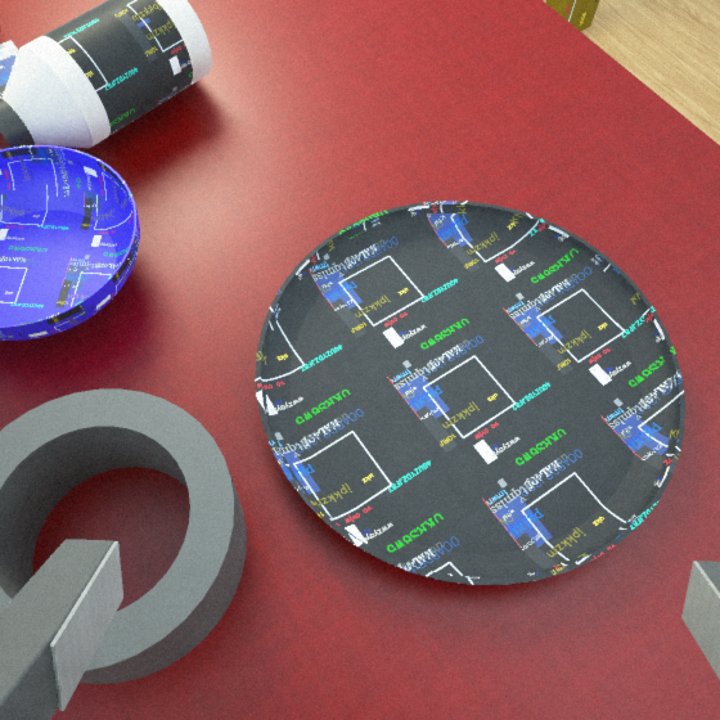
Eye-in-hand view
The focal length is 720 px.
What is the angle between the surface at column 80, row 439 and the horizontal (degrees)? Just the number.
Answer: 90
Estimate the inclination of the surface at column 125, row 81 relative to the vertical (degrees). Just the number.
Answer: 22
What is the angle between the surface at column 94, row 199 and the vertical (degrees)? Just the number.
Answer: 45
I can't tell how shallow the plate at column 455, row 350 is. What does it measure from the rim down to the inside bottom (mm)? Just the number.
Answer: 12
